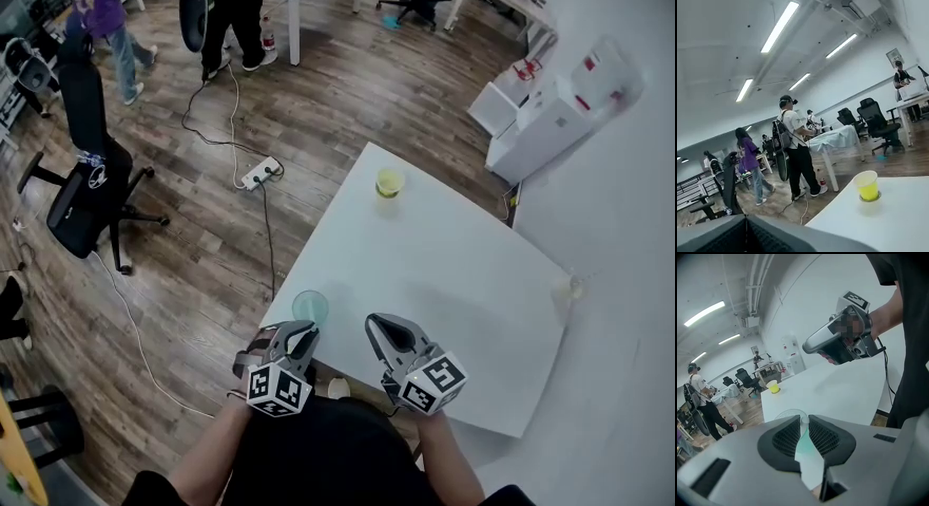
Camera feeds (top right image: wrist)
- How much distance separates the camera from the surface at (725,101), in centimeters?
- About 439.1 cm.
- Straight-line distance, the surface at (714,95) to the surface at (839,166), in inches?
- I'd say 173.3 in.
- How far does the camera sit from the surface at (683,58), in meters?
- Close to 1.939 m.
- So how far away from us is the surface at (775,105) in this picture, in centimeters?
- The surface at (775,105) sits about 595.4 cm away.
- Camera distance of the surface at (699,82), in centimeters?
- Looks like 286.4 cm.
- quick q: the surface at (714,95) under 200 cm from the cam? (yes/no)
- no
